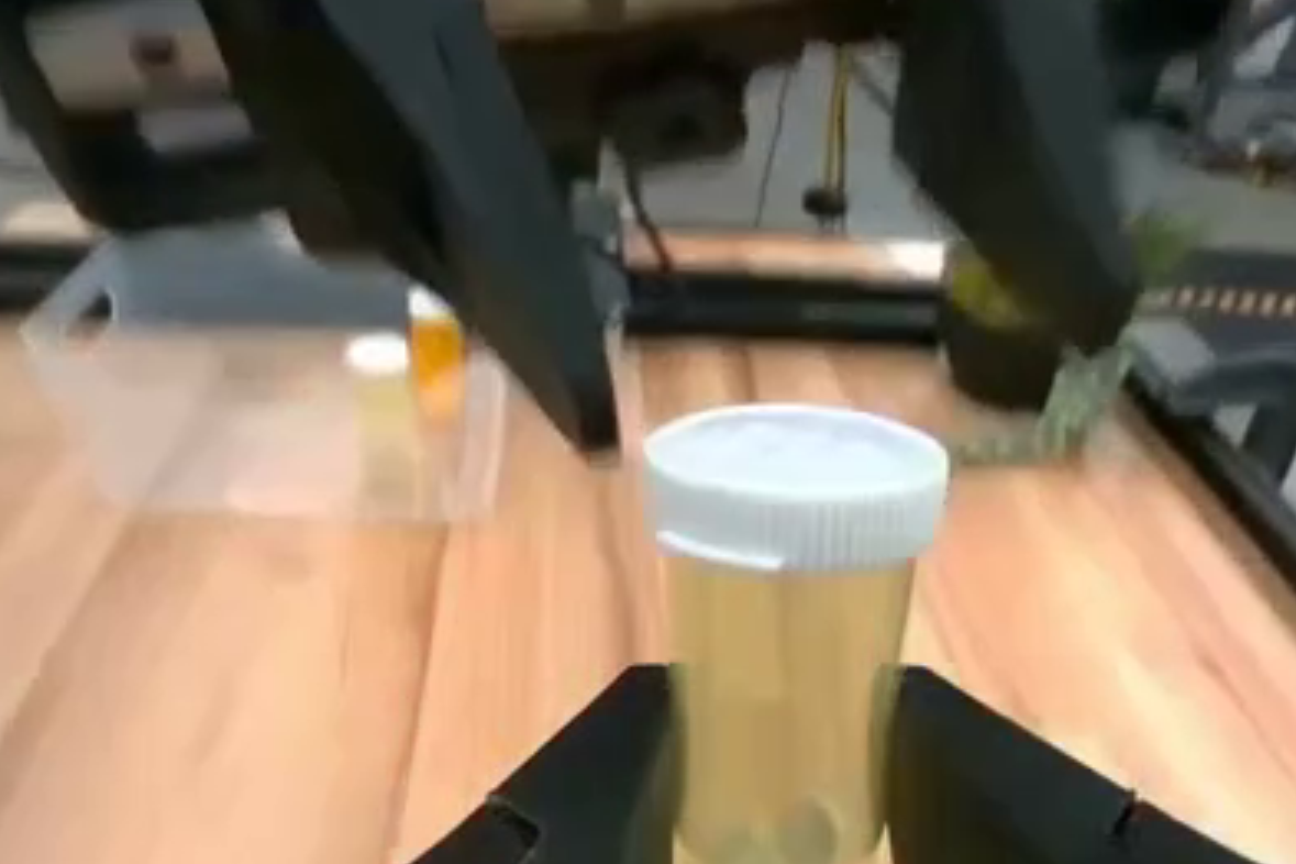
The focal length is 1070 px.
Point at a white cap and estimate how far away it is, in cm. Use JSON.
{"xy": [796, 486], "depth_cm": 9.0}
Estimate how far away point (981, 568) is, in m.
0.487
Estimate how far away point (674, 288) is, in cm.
67.1
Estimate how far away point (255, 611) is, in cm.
42.3
